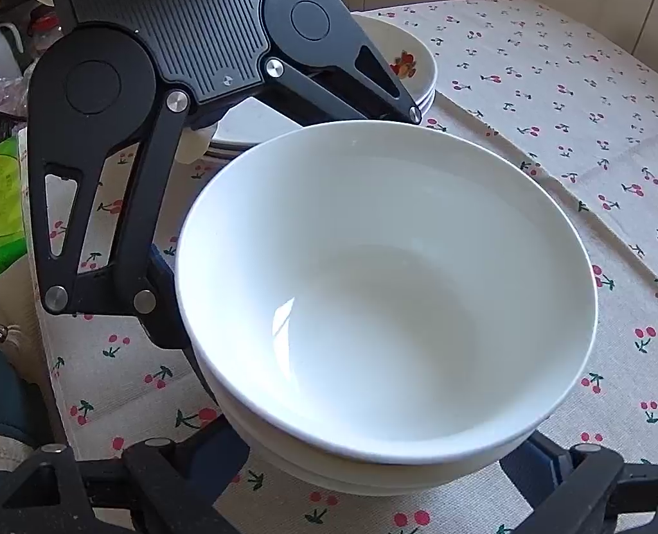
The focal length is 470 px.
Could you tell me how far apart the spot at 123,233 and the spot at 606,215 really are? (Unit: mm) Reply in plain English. Measured point to point, the spot at 123,233 and the spot at 606,215 are 264 mm apart.
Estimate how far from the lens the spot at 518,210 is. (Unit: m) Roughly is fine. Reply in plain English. From the viewpoint of this photo, the spot at 518,210 is 0.13 m away.
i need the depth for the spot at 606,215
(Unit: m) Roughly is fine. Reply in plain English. Along the camera's viewing axis, the spot at 606,215 is 0.26 m out.
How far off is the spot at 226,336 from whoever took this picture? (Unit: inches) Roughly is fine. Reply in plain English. From where the picture was taken, the spot at 226,336 is about 5 in away.
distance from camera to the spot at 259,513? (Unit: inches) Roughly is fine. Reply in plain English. Along the camera's viewing axis, the spot at 259,513 is 6 in out.
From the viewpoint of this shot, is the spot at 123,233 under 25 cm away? yes
